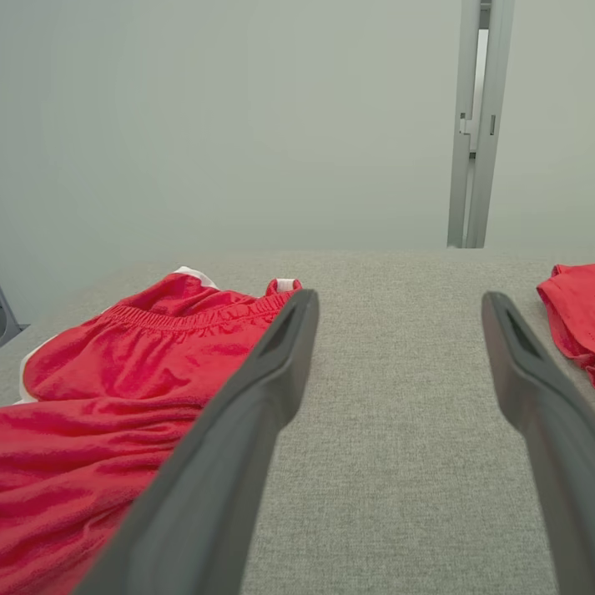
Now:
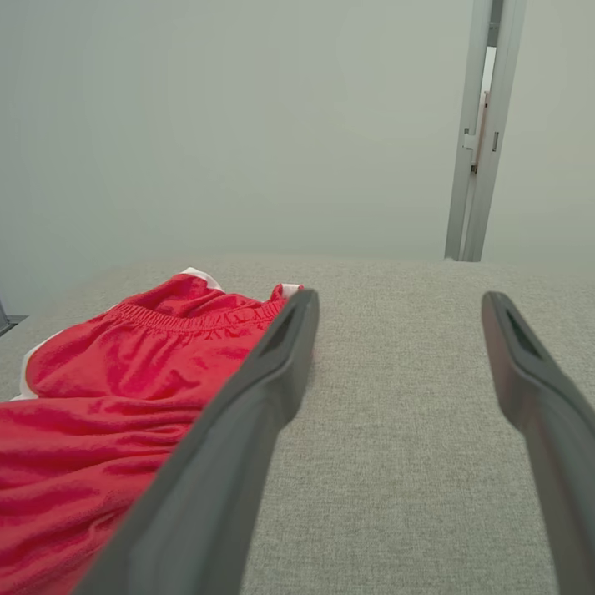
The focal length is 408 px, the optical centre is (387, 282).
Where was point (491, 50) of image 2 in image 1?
[483, 33]
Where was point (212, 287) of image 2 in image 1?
[206, 285]
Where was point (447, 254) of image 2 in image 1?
[450, 240]
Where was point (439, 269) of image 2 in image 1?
[438, 257]
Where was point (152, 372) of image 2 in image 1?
[146, 372]
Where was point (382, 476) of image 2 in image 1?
[377, 466]
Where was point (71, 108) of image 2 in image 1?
[67, 116]
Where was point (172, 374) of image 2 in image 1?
[165, 372]
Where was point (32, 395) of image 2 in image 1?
[31, 400]
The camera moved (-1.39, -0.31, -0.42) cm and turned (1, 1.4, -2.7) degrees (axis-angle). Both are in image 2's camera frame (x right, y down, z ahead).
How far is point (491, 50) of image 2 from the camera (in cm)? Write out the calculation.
Same point in image 1: (483, 33)
Lens distortion: small
With the camera's turn undone = (483, 33) rotated by (-1, -1.4, 2.7) degrees = (483, 49)
Shift in x = 483 − 491 = -8 px, too small to triangulate
Estimated depth ≈ 70.4 cm
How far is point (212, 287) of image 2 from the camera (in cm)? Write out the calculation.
Same point in image 1: (206, 285)
Lens distortion: small
With the camera's turn undone = (206, 285) rotated by (-1, -1.4, 2.7) degrees = (194, 283)
Shift in x = 194 − 212 = -18 px
Pixels from centre = 194 − 387 = -193 px
Depth = (focal length × move right − pixels from centre × move ahead) / shift = (408 × (-1.39) − (-193) × (-0.42)) / (-18) = (-567.12 − 81.06) / (-18) = -648.18 / (-18) = 36.0 cm
